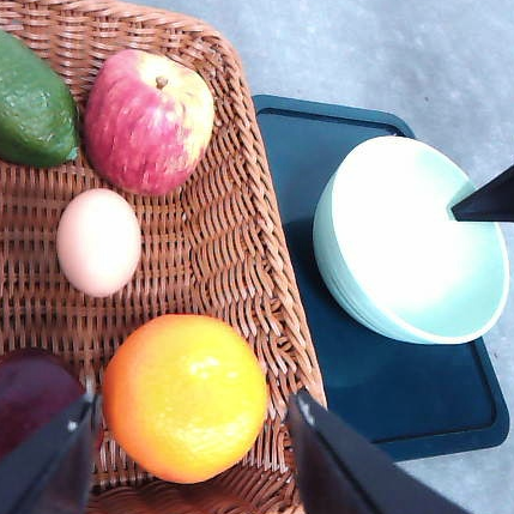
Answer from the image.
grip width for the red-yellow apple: 6.8 centimetres
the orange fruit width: 7.5 centimetres
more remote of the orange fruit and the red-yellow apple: the red-yellow apple
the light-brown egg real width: 4.2 centimetres
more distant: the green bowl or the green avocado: the green bowl
